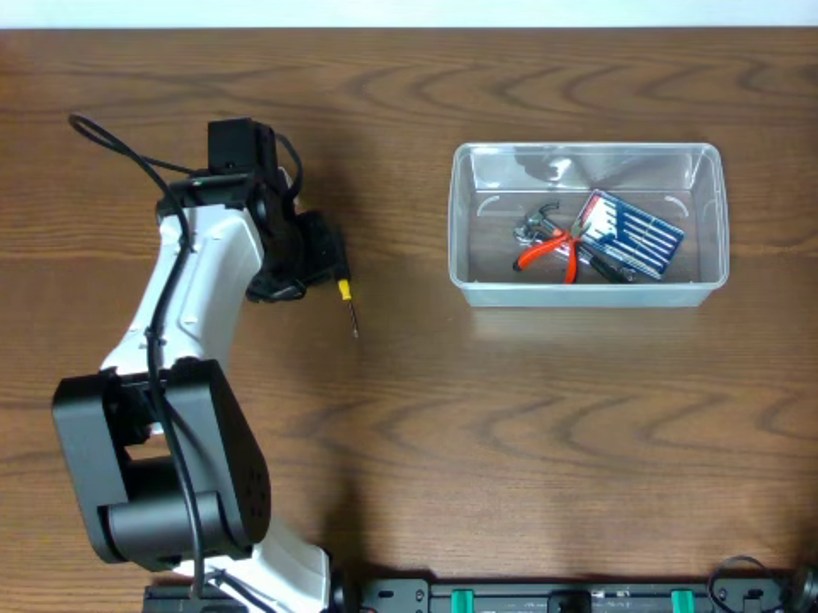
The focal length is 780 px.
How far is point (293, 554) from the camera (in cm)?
64.0
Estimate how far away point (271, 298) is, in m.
0.799
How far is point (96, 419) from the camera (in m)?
0.443
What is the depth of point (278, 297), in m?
0.803
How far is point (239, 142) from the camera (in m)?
0.683
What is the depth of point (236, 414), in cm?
48.1
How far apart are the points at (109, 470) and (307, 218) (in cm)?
39.3
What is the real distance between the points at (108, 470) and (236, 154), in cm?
32.5
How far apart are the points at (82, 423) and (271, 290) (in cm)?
35.5
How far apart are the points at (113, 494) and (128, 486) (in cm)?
1.3
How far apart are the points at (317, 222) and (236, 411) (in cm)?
35.0
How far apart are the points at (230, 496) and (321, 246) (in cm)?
37.6
